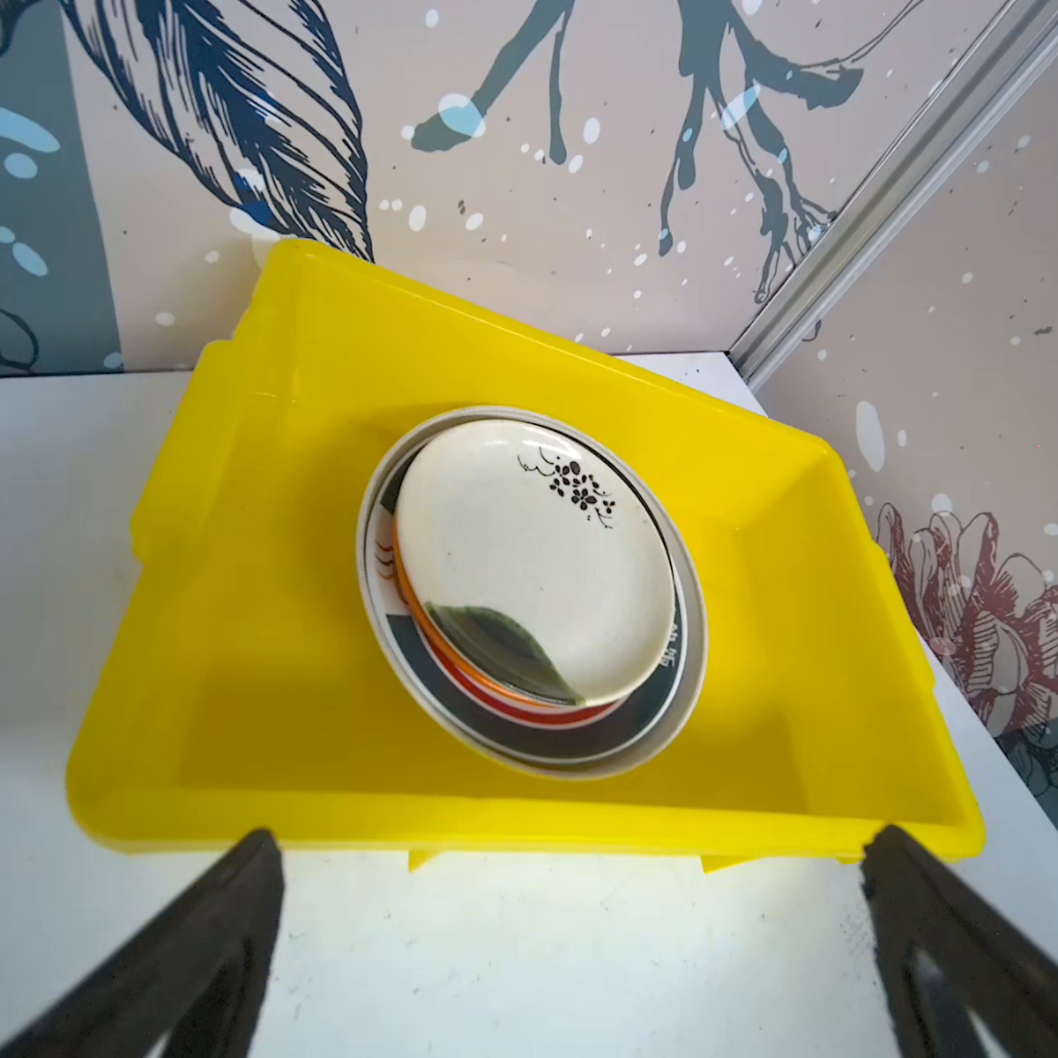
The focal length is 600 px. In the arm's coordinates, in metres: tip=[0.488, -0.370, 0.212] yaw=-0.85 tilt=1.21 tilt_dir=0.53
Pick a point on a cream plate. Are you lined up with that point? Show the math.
Cream plate: pixel (531, 545)
Where the gripper would land if lowered vertically: (340, 975)
Offset right in the image ≈ 0.049 m
Offset up in the image ≈ 0.169 m
Image right, in the arm's axes = (cos(yaw), sin(yaw)) = (cos(-0.85), sin(-0.85)) = (0.660, -0.751)
Image up, in the arm's axes = (-sin(yaw), cos(yaw)) = (0.751, 0.660)
Move = offset right × image right + offset up × image up = 0.049 × (0.660, -0.751) + 0.169 × (0.751, 0.660) = (0.159, 0.075) m
New position = tip + move = (0.488, -0.370) + (0.159, 0.075) = (0.647, -0.295) m
Length of the move = √(0.159² + 0.075²) = 0.176 m
Lined up (within 0.02 m)? 0.176 ≥ 0.02, so no
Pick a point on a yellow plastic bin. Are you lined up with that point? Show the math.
Yellow plastic bin: pixel (789, 769)
Where the gripper would land if lowered vertically: (340, 975)
Offset right in the image ≈ 0.245 m
Offset up in the image ≈ 0.102 m
Image right, in the arm's axes = (cos(yaw), sin(yaw)) = (cos(-0.85), sin(-0.85)) = (0.660, -0.751)
Image up, in the arm's axes = (-sin(yaw), cos(yaw)) = (0.751, 0.660)
Move = offset right × image right + offset up × image up = 0.245 × (0.660, -0.751) + 0.102 × (0.751, 0.660) = (0.238, -0.117) m
New position = tip + move = (0.488, -0.370) + (0.238, -0.117) = (0.726, -0.487) m
Length of the move = √(0.238² + (-0.117)²) = 0.265 m
Lined up (within 0.02 m)? 0.265 ≥ 0.02, so no
